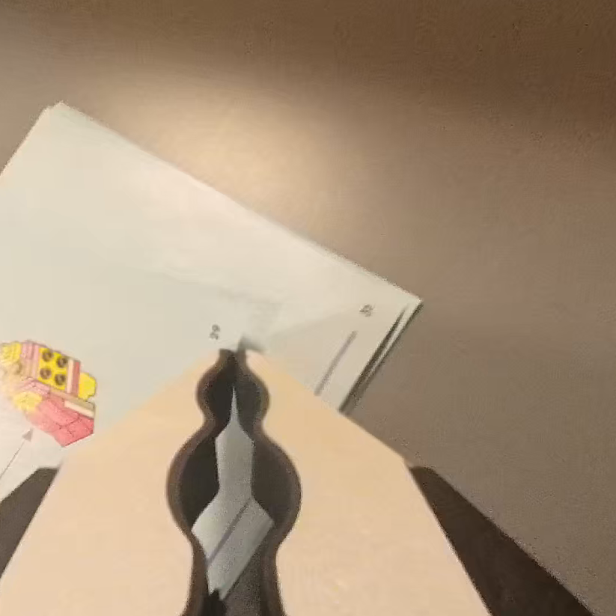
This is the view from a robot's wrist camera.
Out of the spot at (x=101, y=113) and the spot at (x=370, y=465), closest to the camera is the spot at (x=370, y=465).
The spot at (x=532, y=85) appears at a camera distance of 7.0 inches.
The estimated depth of the spot at (x=343, y=489) from the camera is 3.5 inches.
The distance from the spot at (x=532, y=85) to the spot at (x=4, y=600) is 6.8 inches.
The spot at (x=4, y=600) lies at roughly 2.6 inches from the camera.
The Euclidean distance from the spot at (x=336, y=396) to the spot at (x=245, y=51) measures 4.2 inches.
Measured from the camera, the closer of the spot at (x=336, y=396) and the spot at (x=245, y=51) is the spot at (x=336, y=396).
